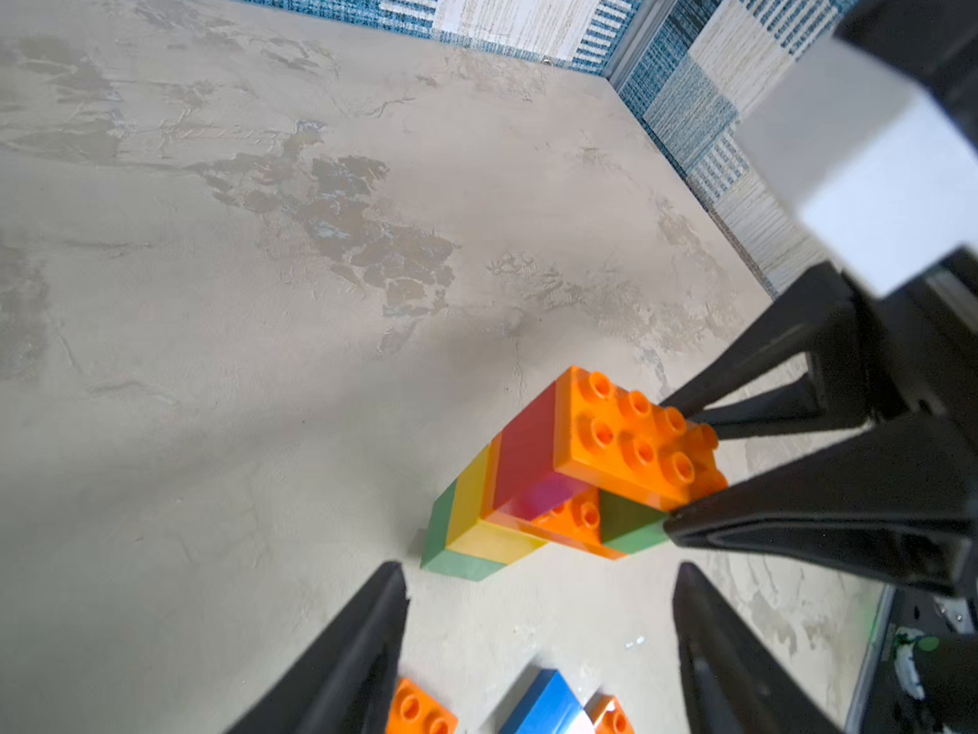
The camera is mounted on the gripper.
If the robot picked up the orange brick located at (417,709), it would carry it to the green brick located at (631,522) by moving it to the right in the frame.
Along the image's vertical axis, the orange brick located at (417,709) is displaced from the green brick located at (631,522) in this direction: down.
